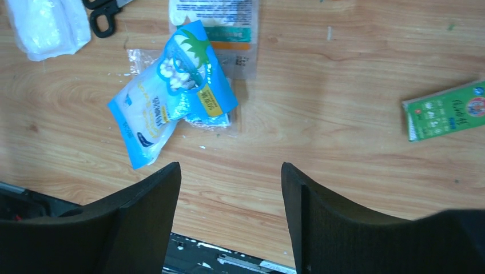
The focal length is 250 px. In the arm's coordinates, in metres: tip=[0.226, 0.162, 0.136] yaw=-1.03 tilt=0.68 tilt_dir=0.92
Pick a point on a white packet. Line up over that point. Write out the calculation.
White packet: at (49, 23)
Where the gripper would land: (267, 127)
Offset right in the image ≈ -0.256 m
Offset up in the image ≈ 0.113 m
Image right, in the arm's axes = (cos(yaw), sin(yaw)) = (cos(-1.03), sin(-1.03)) = (0.515, -0.857)
Image up, in the arm's axes = (-sin(yaw), cos(yaw)) = (0.857, 0.515)
Move = offset right × image right + offset up × image up = -0.256 × (0.515, -0.857) + 0.113 × (0.857, 0.515) = (-0.035, 0.278) m
Target = tip + move = (0.226, 0.162) + (-0.035, 0.278) = (0.191, 0.440) m
Distance to move = √((-0.035)² + 0.278²) = 0.280 m
Lined up before moving (within 0.02 m)? 0.280 ≥ 0.02, so no
